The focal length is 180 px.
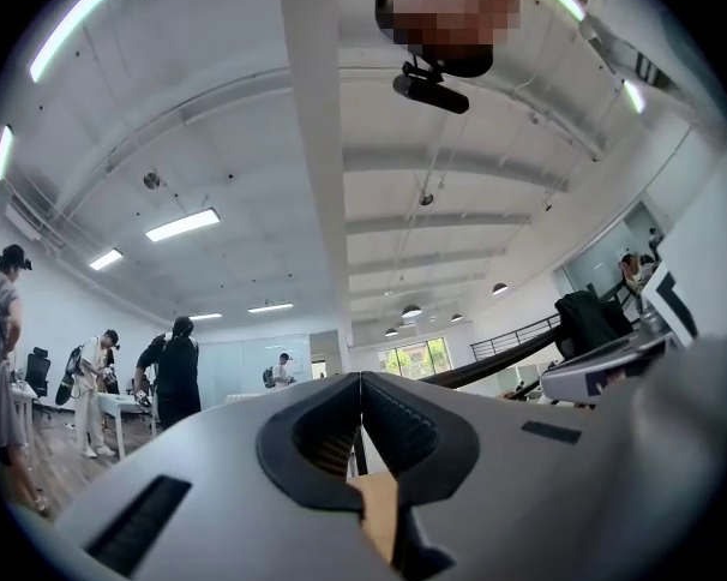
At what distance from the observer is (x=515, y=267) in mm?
5426

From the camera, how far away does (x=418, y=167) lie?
2.444 metres

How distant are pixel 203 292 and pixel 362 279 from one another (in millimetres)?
5306

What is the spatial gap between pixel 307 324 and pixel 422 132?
6080 mm

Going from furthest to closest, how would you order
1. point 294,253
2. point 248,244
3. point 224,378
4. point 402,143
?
point 224,378 → point 294,253 → point 248,244 → point 402,143

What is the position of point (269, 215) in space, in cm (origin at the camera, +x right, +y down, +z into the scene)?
(-174.2, -138.6, 297.1)

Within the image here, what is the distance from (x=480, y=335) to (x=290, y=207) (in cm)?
902.7

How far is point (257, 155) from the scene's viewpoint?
1929mm

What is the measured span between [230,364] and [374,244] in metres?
6.106

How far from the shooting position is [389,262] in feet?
17.321

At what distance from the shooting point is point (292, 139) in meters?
1.872

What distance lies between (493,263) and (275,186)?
7507 mm

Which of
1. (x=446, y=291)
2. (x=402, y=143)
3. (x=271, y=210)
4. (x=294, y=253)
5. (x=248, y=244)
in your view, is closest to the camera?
(x=402, y=143)

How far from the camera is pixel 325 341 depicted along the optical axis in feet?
20.468

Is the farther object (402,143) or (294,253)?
(294,253)

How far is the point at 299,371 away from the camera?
5471 mm

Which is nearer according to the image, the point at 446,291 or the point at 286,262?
the point at 286,262

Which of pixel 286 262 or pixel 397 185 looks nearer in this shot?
pixel 397 185

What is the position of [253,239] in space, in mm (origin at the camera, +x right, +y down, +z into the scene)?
(-2337, -1081, 3418)

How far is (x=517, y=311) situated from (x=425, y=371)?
4.546 meters

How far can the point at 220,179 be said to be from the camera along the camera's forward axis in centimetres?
204.5

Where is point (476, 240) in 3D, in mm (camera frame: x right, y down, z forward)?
(3492, -1520, 4939)

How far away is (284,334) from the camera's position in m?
5.868
